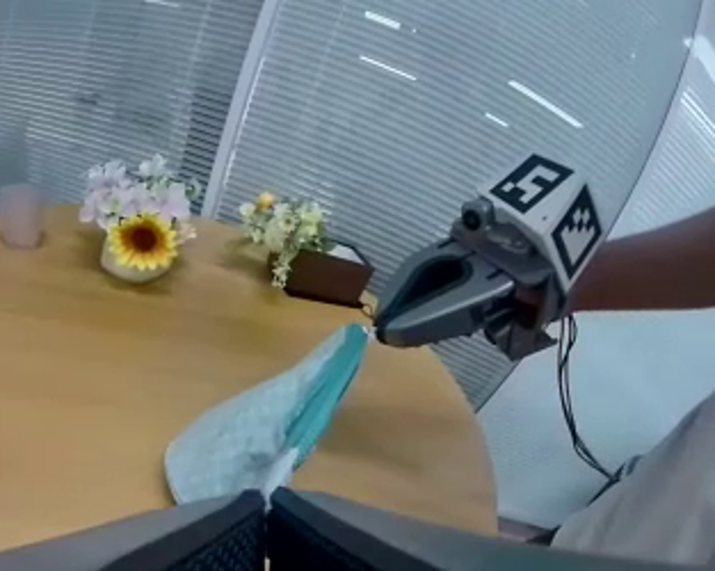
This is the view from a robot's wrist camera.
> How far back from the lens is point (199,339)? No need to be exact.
Around 0.46 metres.
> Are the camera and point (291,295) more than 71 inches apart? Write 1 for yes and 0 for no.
0
